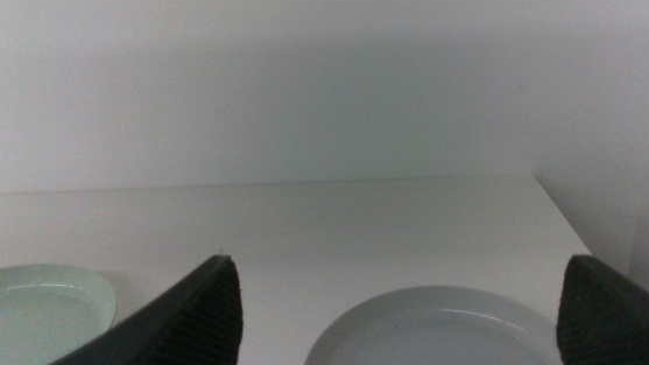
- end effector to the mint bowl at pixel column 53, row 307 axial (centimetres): 26
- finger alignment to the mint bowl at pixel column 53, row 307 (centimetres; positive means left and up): +27, -19
